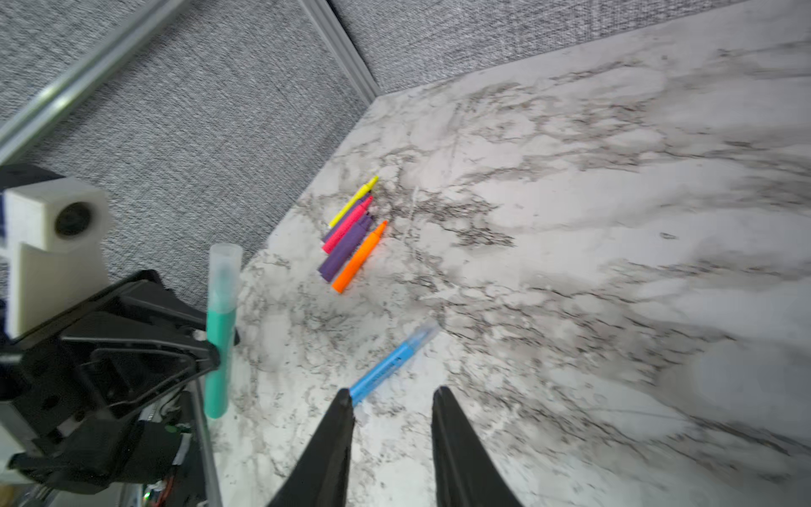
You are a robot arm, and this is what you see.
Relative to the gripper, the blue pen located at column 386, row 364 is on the left.
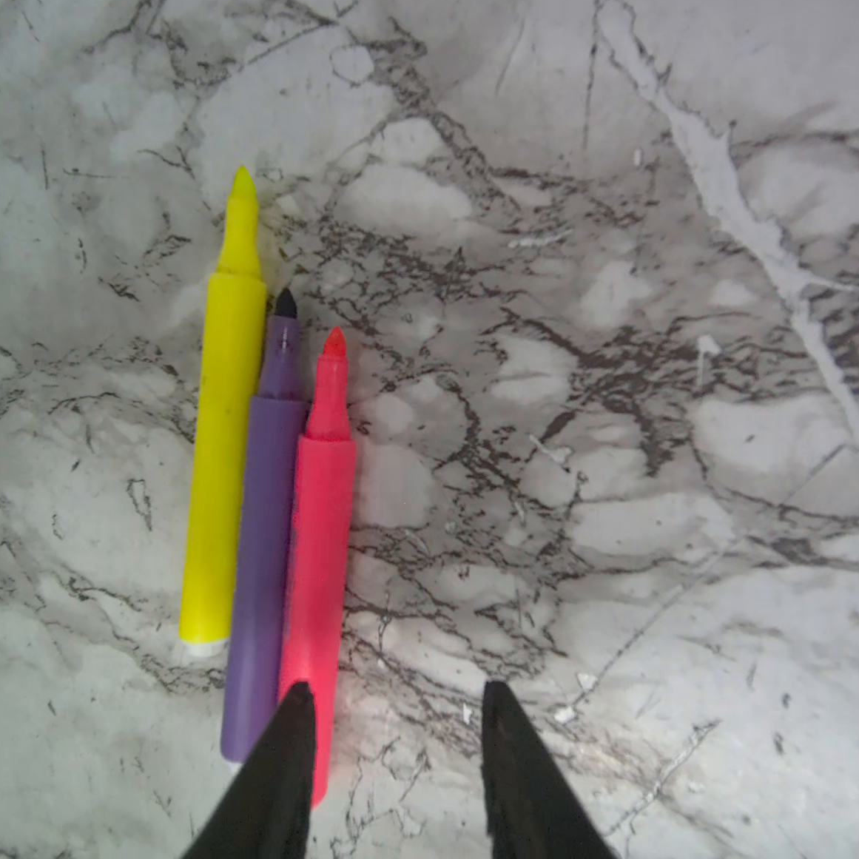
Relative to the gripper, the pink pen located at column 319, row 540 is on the left.
